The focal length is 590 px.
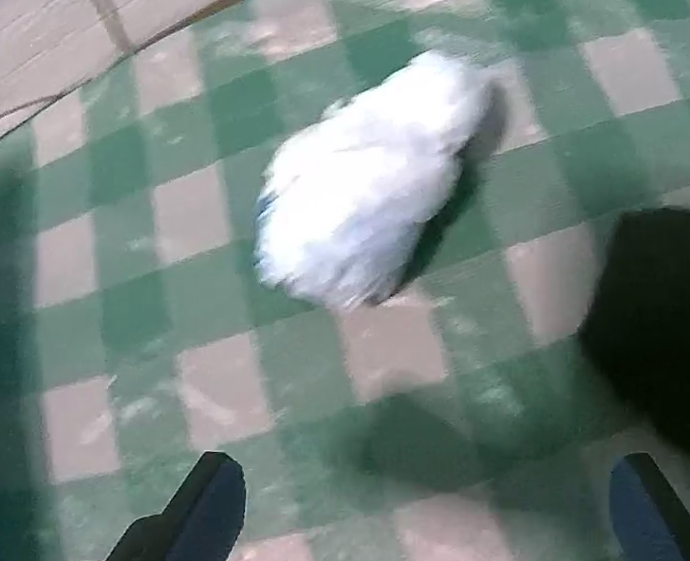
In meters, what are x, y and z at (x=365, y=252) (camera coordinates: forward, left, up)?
(0.163, -0.006, 0.008)

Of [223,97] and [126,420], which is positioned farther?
[223,97]

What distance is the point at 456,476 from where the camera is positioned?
0.547 feet

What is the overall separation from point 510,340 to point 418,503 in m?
0.059

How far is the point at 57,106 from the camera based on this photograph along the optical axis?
0.798 ft

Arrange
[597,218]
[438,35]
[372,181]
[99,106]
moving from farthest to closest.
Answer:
1. [99,106]
2. [438,35]
3. [597,218]
4. [372,181]

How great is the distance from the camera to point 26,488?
0.187 meters

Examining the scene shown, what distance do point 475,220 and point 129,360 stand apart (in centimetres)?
13.2

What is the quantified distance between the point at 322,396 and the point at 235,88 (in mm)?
128

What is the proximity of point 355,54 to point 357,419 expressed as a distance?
0.138 meters

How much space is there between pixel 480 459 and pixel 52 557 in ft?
0.515

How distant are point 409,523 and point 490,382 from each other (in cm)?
5.1

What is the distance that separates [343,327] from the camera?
0.628ft

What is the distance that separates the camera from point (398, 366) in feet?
0.601

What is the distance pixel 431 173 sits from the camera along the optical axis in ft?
0.548

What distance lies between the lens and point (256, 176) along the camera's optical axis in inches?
8.49

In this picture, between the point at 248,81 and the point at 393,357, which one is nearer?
the point at 393,357

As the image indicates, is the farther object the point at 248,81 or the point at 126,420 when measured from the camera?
the point at 248,81

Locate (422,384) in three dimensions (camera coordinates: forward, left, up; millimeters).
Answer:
(179, -24, -33)

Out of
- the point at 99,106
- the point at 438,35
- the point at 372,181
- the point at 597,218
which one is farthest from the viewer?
the point at 99,106

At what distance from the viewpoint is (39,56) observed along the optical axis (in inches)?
28.73

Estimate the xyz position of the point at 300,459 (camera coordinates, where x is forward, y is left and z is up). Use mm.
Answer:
(180, 15, -57)

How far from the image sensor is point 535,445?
0.164 metres
